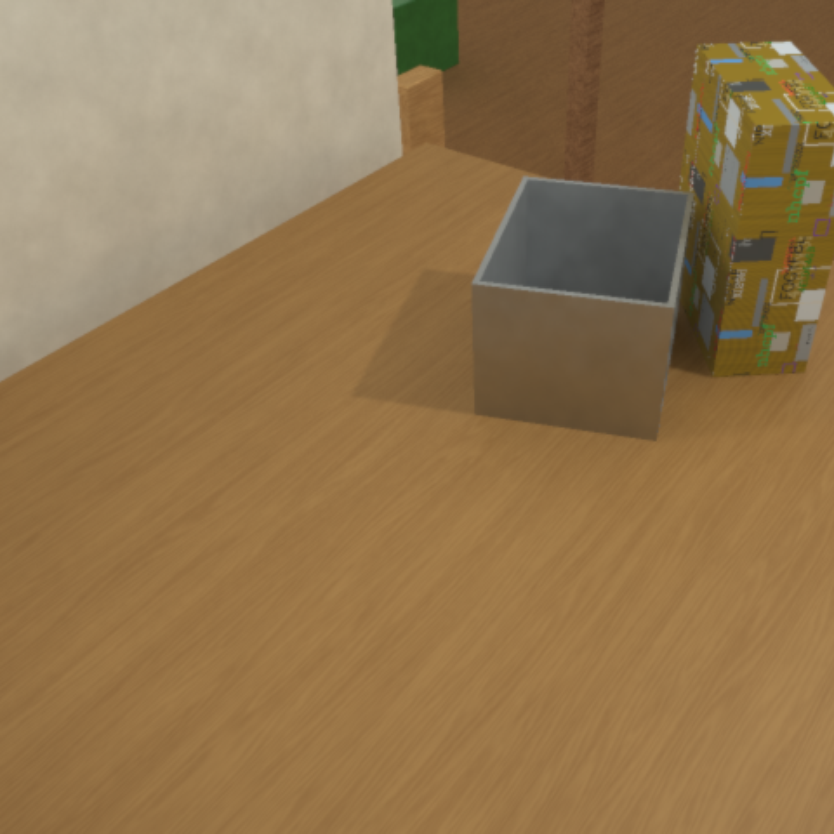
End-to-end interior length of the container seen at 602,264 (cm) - 19.7 cm
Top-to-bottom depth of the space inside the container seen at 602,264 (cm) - 13.5 cm
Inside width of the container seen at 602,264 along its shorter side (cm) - 15.7 cm
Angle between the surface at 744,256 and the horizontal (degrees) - 90°
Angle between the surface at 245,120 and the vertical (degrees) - 0°
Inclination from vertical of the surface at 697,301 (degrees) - 0°
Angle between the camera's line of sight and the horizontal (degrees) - 39°
